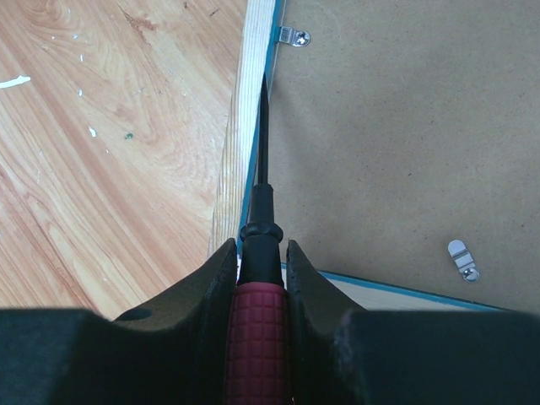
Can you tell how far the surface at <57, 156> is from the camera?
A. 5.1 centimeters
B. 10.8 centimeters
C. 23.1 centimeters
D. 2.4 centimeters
C
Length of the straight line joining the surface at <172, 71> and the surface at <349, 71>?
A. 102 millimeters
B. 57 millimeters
A
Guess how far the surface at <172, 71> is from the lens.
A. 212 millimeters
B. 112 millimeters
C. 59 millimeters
A
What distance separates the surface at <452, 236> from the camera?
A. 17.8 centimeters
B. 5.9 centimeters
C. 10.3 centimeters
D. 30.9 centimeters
A
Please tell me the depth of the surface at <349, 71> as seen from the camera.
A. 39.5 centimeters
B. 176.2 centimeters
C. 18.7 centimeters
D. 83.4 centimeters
C
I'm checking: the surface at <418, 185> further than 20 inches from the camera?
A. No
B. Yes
A
